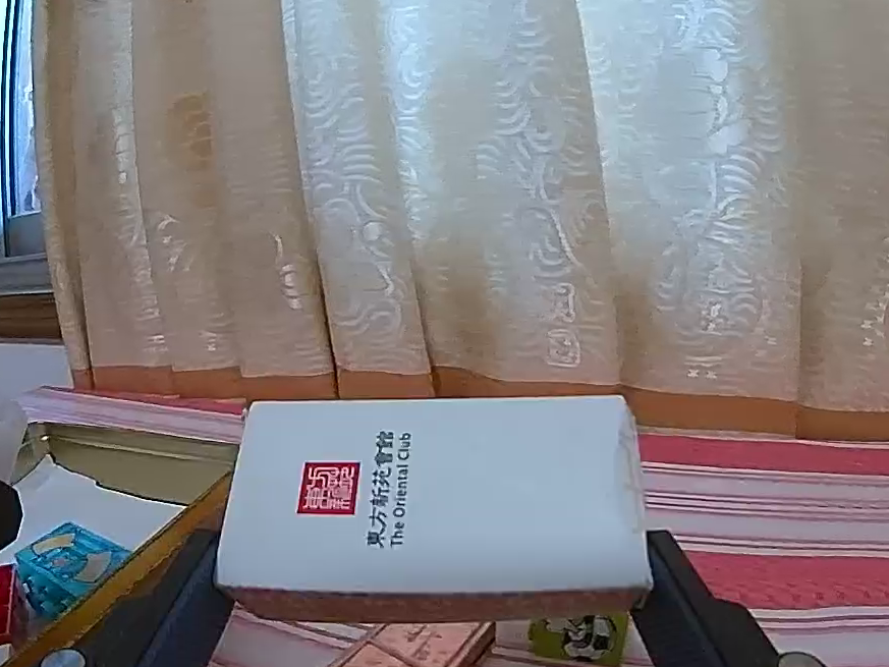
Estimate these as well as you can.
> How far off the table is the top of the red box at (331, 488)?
about 5.4 in
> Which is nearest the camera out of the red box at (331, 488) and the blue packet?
the red box
